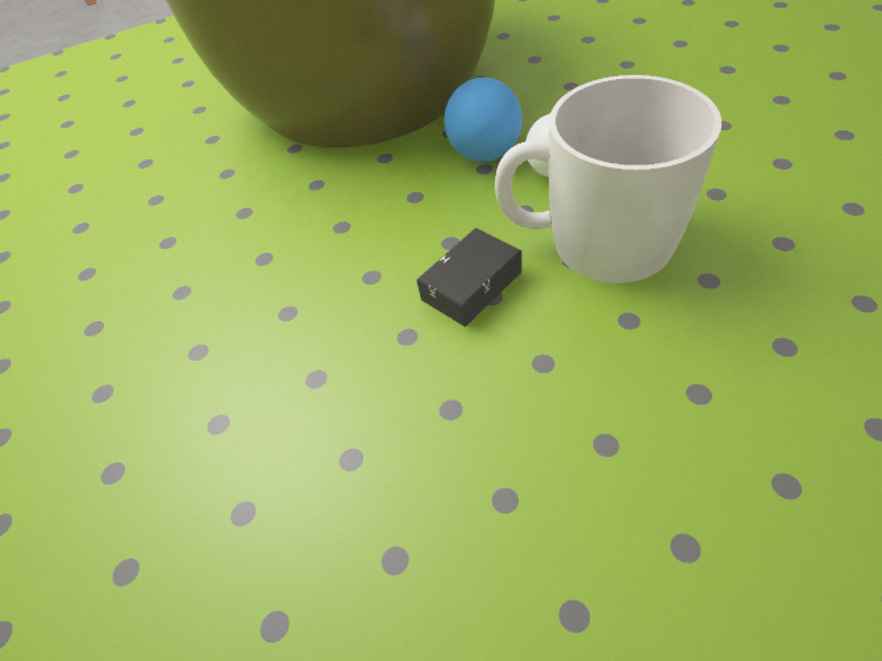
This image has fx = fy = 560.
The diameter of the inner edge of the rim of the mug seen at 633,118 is 3.2 inches.
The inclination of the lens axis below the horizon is 51 degrees.
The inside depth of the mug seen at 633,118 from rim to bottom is 3.3 inches.
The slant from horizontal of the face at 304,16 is 89 degrees.
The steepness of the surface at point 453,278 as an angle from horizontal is 0 degrees.
